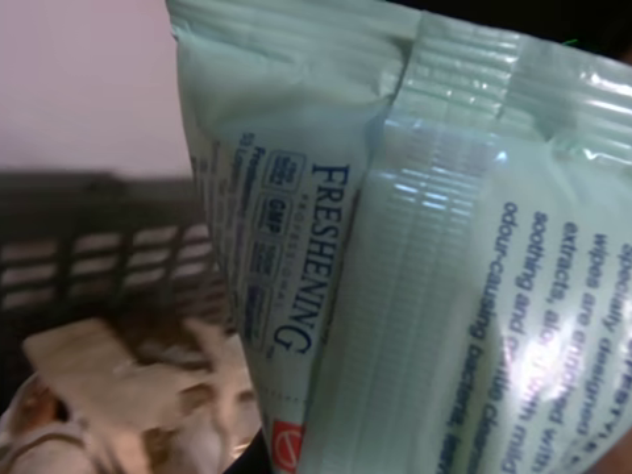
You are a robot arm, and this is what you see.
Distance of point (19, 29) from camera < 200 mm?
no
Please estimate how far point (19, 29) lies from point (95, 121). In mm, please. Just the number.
65
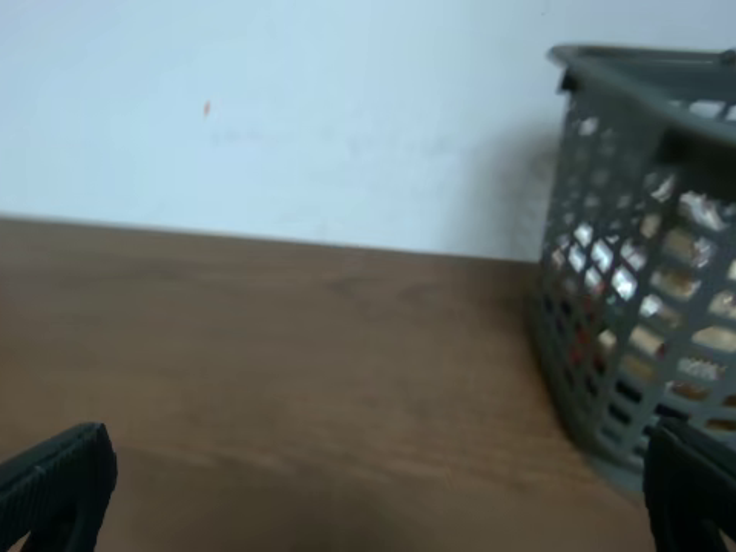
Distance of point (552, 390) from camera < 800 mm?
yes
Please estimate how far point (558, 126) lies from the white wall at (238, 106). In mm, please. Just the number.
373
